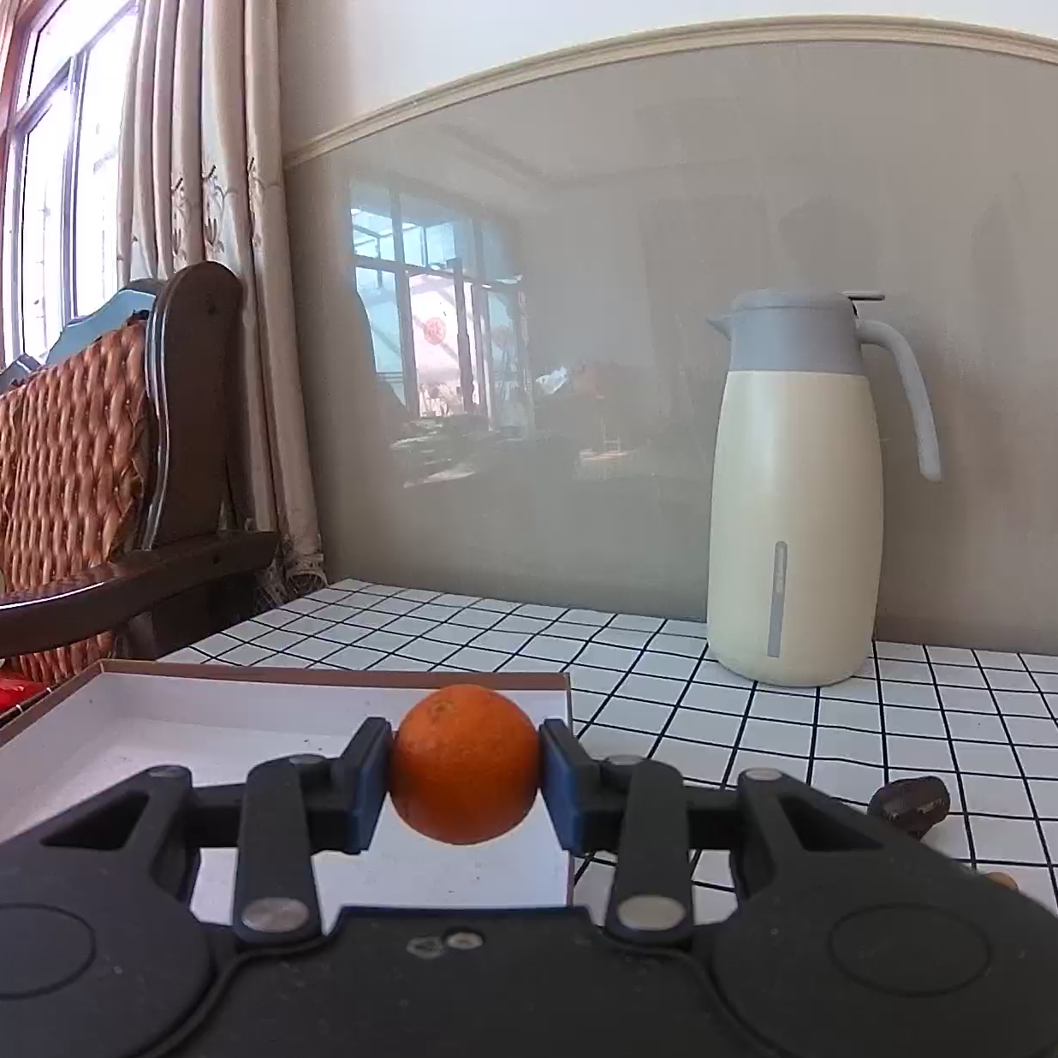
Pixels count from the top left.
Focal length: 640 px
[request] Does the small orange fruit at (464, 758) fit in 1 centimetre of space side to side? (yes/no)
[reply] no
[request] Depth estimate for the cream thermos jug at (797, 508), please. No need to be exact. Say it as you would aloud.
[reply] thirty-six centimetres
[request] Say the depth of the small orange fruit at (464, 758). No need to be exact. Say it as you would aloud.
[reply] twelve centimetres
